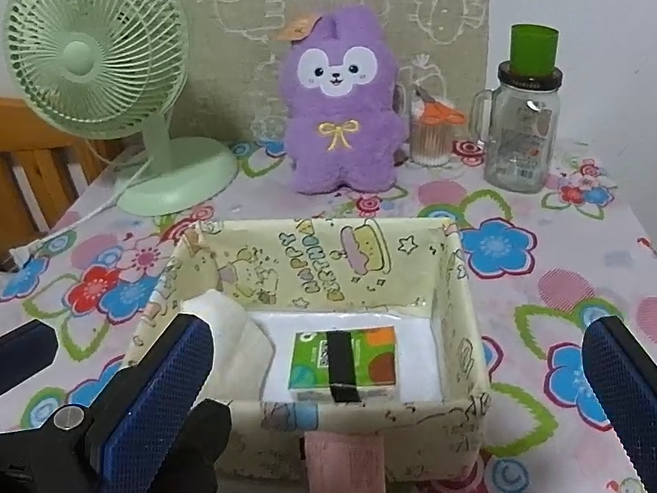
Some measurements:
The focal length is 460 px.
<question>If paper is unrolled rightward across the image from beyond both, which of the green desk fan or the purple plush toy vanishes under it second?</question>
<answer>the purple plush toy</answer>
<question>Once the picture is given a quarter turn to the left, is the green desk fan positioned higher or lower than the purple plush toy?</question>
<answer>lower</answer>
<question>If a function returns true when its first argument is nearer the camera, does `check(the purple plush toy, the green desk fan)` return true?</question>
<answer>no</answer>
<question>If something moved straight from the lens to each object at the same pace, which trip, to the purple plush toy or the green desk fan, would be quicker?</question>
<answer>the green desk fan</answer>
